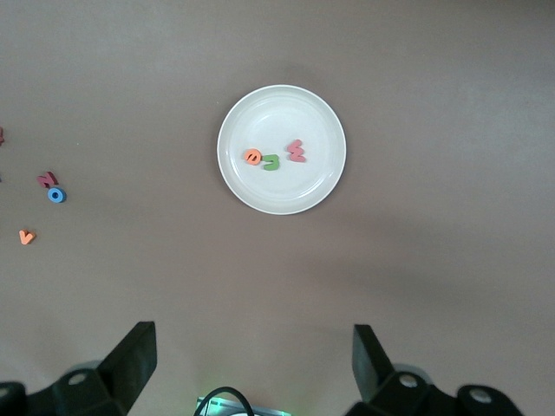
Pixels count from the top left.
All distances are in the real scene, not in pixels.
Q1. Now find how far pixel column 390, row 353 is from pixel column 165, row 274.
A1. about 44.3 centimetres

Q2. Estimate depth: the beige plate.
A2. about 54.0 centimetres

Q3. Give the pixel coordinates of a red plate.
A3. I can't find the red plate in this picture.

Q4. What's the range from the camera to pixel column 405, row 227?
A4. about 56.7 centimetres

